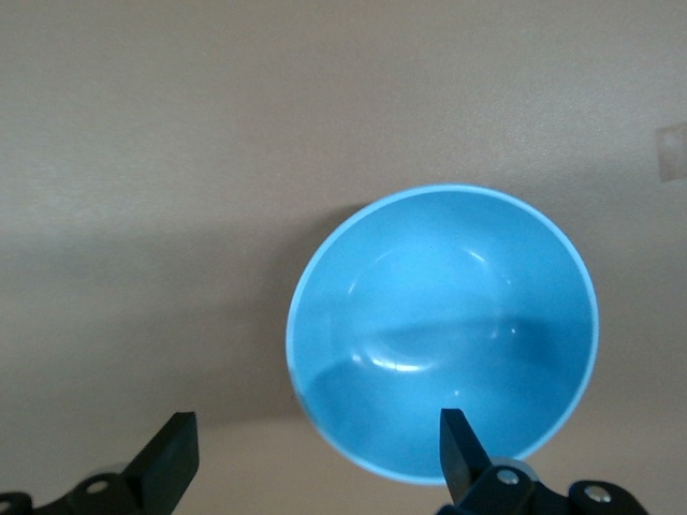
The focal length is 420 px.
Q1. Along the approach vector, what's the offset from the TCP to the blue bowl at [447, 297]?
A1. ~6.2 centimetres

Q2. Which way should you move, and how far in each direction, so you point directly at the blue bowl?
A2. 6.4 centimetres to the right, 3.8 centimetres up

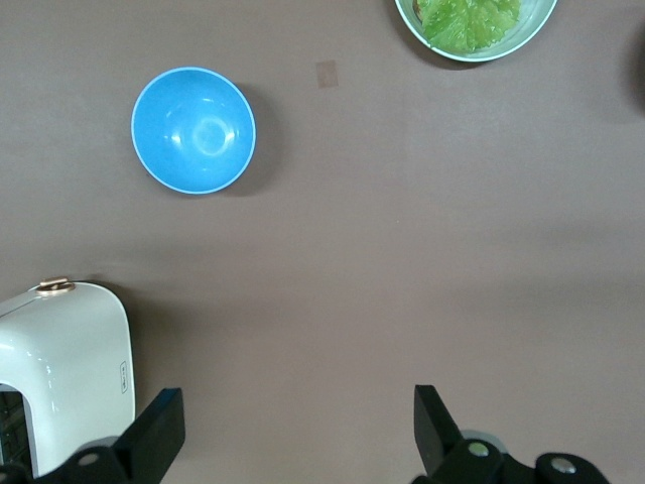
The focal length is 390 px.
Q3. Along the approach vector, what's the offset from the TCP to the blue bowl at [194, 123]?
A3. ~32.1 centimetres

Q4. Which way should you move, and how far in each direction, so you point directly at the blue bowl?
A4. 14.9 centimetres to the left, 18.3 centimetres up

